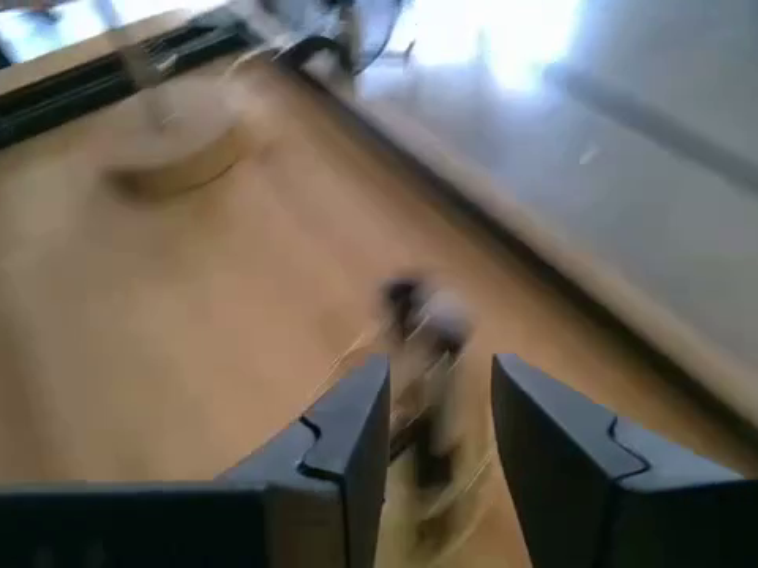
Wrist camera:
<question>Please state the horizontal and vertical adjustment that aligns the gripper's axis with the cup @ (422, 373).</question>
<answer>Left 0.001 m, then down 0.051 m</answer>
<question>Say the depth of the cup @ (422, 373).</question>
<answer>0.210 m</answer>
